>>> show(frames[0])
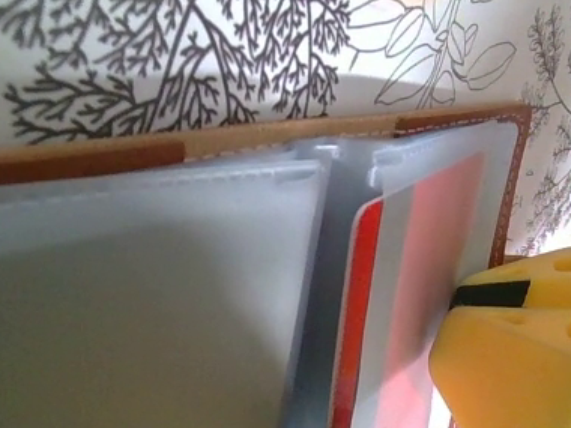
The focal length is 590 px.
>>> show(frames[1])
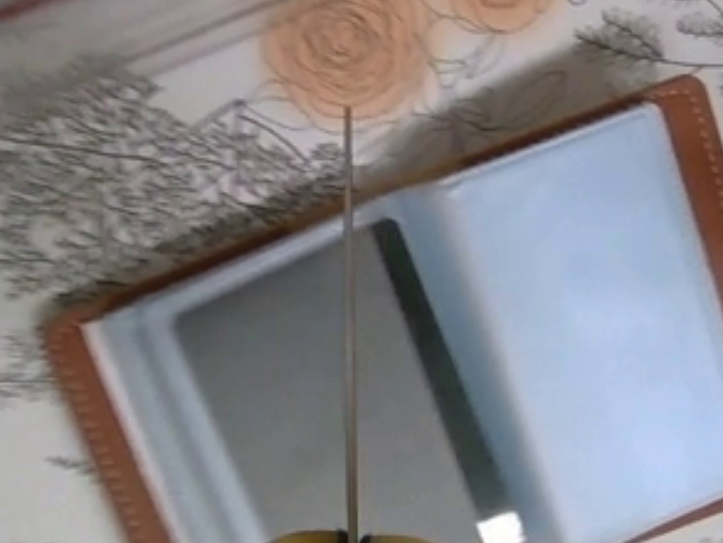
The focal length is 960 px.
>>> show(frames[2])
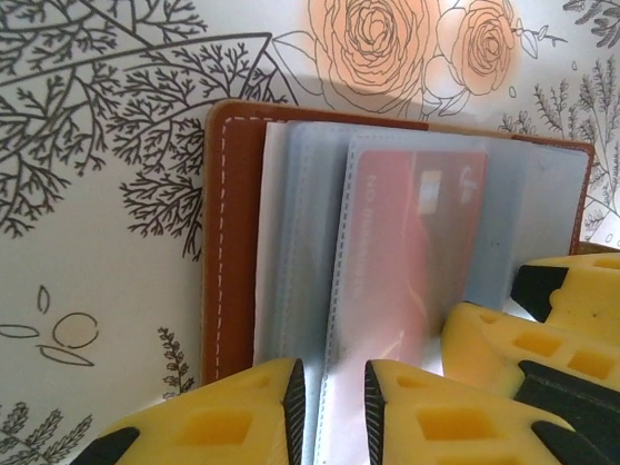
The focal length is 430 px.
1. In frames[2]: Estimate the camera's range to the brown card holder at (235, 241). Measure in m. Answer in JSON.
{"estimate_m": 0.088}
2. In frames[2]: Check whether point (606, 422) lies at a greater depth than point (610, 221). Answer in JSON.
{"estimate": false}
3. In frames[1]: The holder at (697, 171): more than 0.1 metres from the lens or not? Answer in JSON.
{"estimate": true}
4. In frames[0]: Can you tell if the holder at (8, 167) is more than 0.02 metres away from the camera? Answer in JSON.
{"estimate": true}
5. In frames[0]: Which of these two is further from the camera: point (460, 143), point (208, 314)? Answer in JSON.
{"estimate": "point (460, 143)"}
